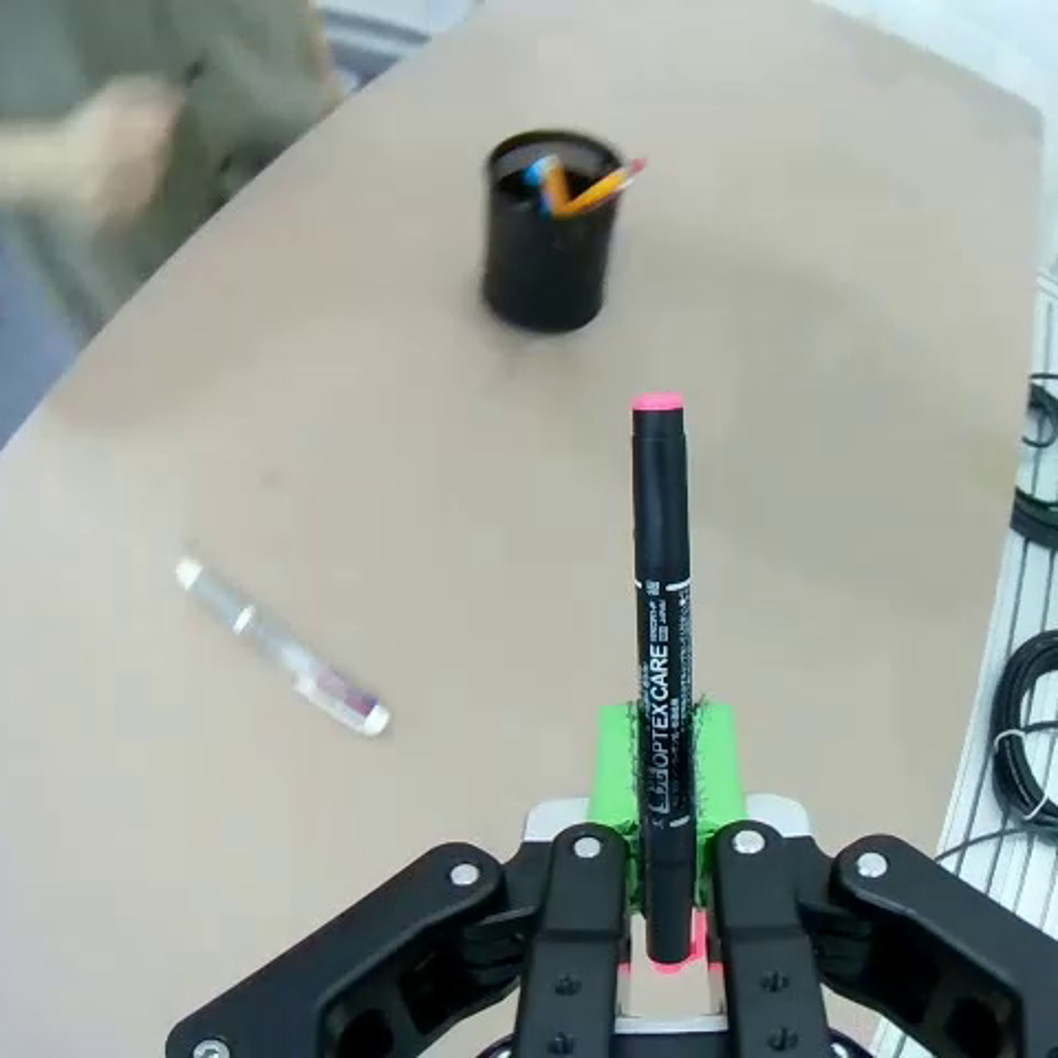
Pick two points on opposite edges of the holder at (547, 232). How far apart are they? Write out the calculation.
Real span ≈ 7.0 cm
Edge pixels: (487, 229), (611, 234)
Apparent span = sqrt((611 - 487)^2 + (234 - 229)^2) = 124 px
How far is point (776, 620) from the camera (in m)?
0.418
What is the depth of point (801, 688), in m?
0.402
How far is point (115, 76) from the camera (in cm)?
44.2
